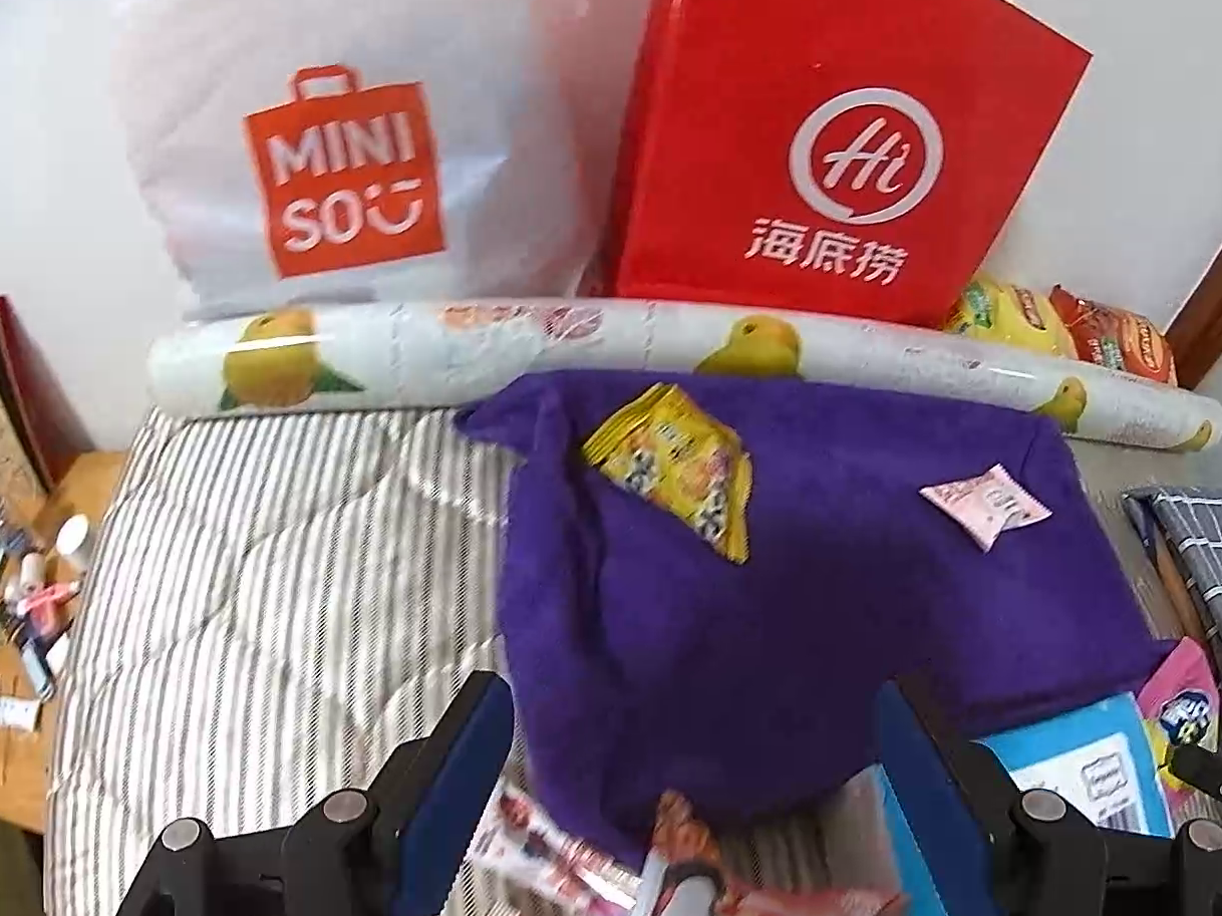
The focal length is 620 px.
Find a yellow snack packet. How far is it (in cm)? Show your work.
Location: (656, 446)
Endpoints: (661, 507), (721, 423)
Size in the image = sqrt((721 - 661)^2 + (507 - 423)^2) = 103 px
Physical size ≈ 4.6 cm
Distance = focal length * physical size / size in the image = 620 * 4.6 / 103 = 27.7 cm
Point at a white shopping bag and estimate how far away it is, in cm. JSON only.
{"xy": [416, 134], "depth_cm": 20.2}
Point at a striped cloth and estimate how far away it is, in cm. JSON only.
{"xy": [289, 601], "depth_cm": 22.9}
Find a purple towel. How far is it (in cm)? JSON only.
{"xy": [662, 664], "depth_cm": 25.1}
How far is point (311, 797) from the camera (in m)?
0.187
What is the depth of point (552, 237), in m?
0.291
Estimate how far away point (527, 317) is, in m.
0.273
